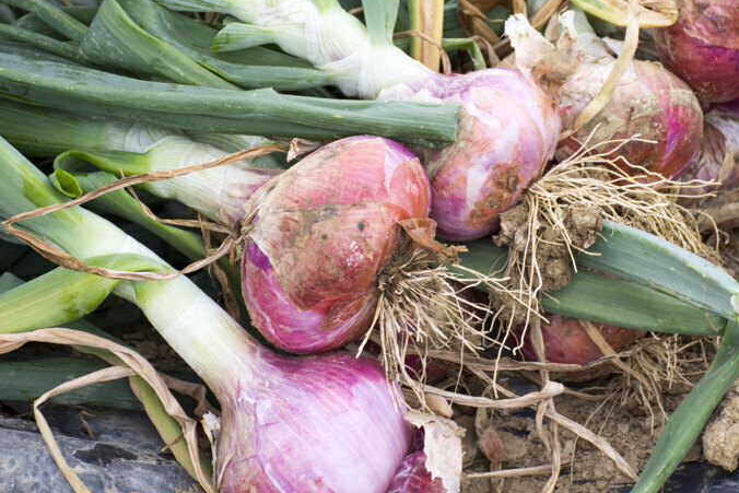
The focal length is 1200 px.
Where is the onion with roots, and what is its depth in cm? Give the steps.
Location: (333, 453)
Edges: (229, 421), (457, 492)
Span in pixels = √((457 - 229)² + (492 - 421)²) = 239 px
Physical span ≈ 9.0 cm
Distance from the camera = focal length × physical span / span in pixels = 1200 × 9.0 / 239 = 45.2 cm
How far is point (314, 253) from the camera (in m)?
0.43
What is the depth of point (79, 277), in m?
0.47
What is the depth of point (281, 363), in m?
0.47
